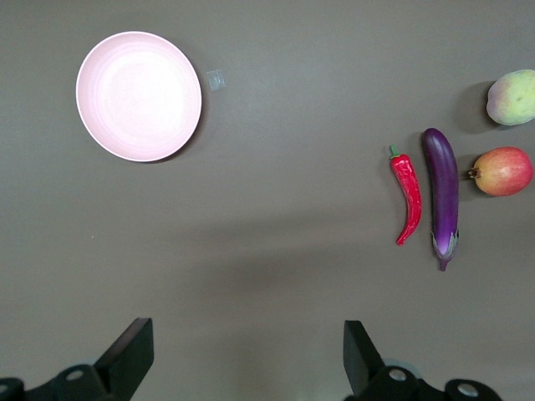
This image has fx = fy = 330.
> Teleop here, how wide is the pink plate so I can set the jaws? Use millimeters.
198mm
> How far off is the red chili pepper at (399, 162) from the purple eggplant at (440, 162)? Use millimeters.
62mm
> How much distance separates the camera from the purple eggplant? Use millimeters.
518mm
> At what distance from the camera does the pink plate appear? Use millimeters.
519mm
